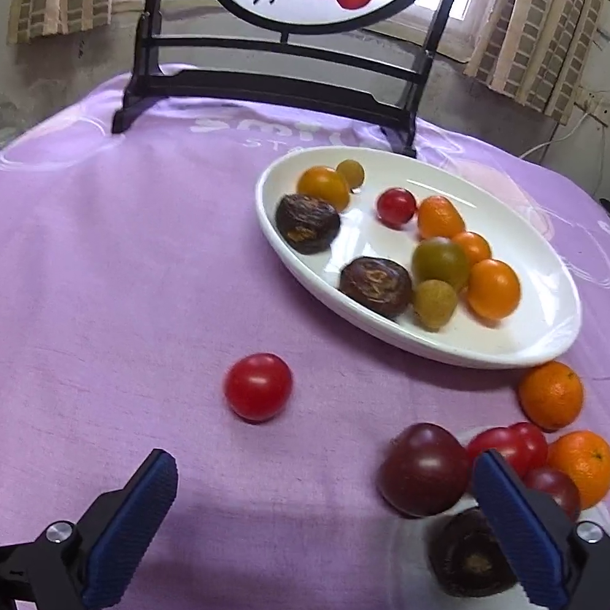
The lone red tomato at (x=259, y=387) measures 3.1 cm across.
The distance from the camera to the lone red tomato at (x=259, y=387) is 15.4 cm.
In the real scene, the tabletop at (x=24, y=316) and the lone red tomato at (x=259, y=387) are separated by 14.4 cm, point to point.
